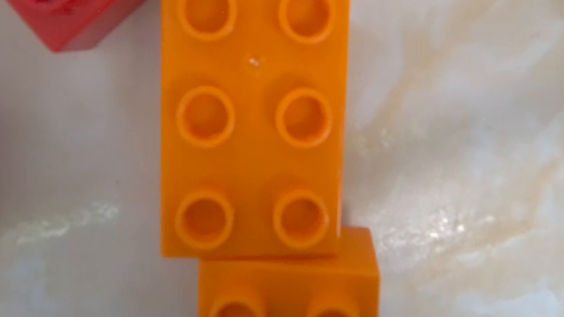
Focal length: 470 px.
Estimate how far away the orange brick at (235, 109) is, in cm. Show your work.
Physical size ≈ 2.8 cm
Edge pixels: (162, 107), (343, 113)
Size in pixels = √((343 − 162)² + (113 − 107)²) = 181 px
Distance from the camera = focal length × physical size / size in pixels = 470 × 2.8 / 181 = 7.3 cm
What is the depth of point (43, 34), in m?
0.073
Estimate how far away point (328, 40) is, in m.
0.072
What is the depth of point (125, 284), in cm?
9.9
